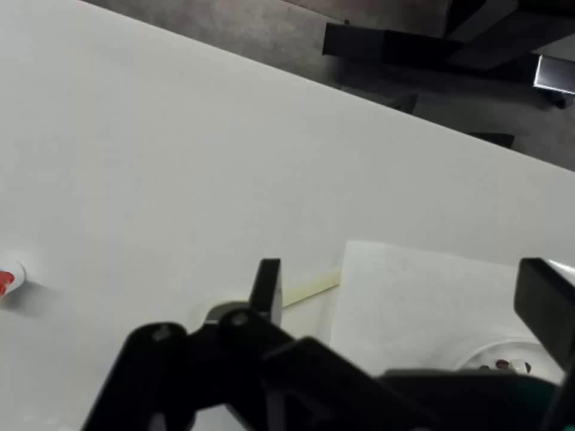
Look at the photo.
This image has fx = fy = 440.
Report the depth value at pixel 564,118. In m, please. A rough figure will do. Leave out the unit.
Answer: 1.05
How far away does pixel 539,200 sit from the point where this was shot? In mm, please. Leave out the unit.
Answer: 333
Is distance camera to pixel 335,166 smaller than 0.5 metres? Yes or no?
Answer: yes
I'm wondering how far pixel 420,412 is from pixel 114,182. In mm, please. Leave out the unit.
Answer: 356
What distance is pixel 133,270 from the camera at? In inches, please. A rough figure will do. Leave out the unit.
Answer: 16
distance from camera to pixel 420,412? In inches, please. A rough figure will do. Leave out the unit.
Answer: 3
